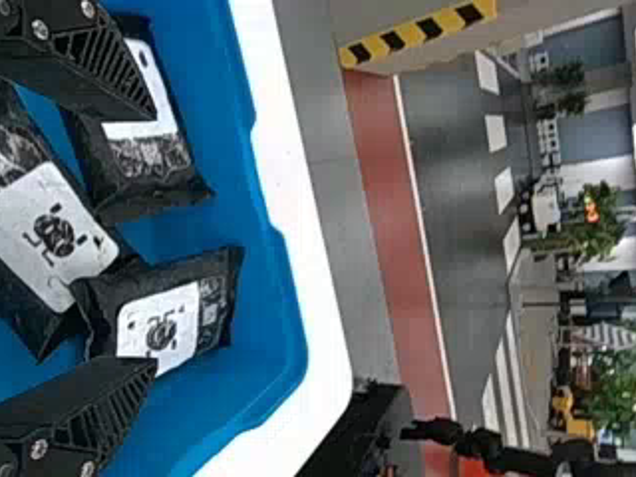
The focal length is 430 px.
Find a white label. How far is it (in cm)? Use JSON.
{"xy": [32, 223], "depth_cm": 22.0}
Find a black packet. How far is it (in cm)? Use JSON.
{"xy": [158, 311], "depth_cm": 27.2}
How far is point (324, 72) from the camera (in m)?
2.142
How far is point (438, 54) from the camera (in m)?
2.446
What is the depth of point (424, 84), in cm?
359.9
